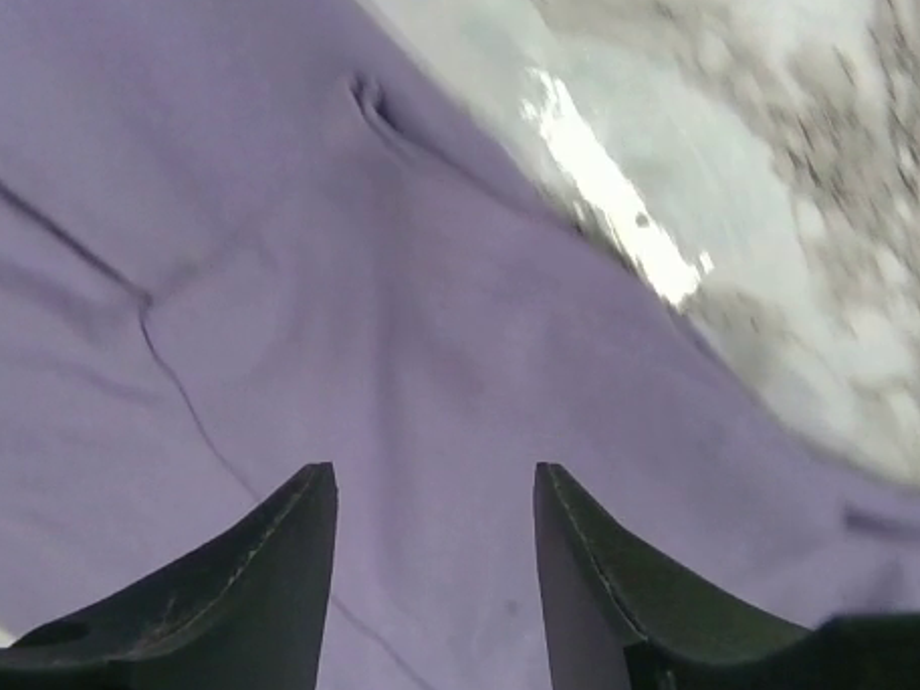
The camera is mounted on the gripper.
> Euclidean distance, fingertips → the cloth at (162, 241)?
It's 11.5 centimetres.
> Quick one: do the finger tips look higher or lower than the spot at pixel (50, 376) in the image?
In the image, the finger tips appear lower than the spot at pixel (50, 376).
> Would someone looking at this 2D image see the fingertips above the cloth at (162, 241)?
No.
